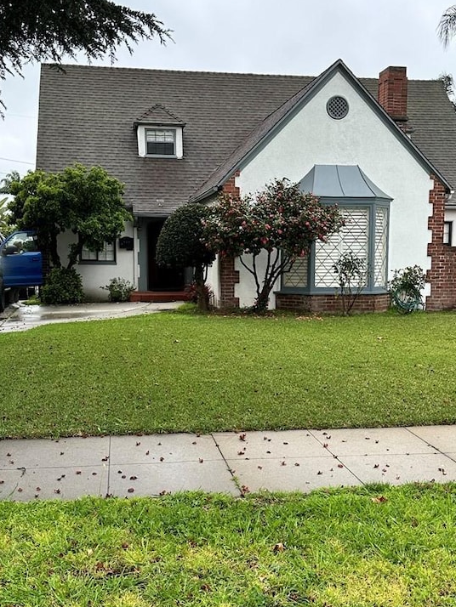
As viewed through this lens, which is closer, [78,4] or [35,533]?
[35,533]

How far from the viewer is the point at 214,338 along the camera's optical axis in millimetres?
10276

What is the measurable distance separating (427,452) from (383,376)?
2.51 meters

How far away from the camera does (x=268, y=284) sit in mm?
13903

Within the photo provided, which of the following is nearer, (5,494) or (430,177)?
(5,494)

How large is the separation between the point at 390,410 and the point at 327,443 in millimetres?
1179

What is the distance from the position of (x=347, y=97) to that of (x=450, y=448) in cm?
1145

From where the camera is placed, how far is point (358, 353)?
8.96 meters

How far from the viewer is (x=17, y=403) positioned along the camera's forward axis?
6.30 metres

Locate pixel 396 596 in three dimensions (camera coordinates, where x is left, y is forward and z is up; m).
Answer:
(-0.80, 2.84, -1.39)

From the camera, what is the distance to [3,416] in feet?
19.3

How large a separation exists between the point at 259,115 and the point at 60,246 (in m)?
8.57

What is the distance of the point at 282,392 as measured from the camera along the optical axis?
679 centimetres

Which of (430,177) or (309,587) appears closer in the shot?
(309,587)

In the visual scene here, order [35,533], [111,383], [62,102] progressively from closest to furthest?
1. [35,533]
2. [111,383]
3. [62,102]

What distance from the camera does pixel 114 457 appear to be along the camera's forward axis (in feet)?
16.0

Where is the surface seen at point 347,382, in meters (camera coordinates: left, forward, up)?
(-1.42, 7.19, -0.93)

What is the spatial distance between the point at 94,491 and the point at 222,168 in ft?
47.9

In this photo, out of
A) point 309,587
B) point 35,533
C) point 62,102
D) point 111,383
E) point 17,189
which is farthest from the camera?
point 62,102

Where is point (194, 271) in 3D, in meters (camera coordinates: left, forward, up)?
(0.95, 17.40, 0.90)

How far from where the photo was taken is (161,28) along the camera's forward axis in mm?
6350

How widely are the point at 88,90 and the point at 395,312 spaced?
13887 mm

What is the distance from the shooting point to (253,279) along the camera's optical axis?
580 inches
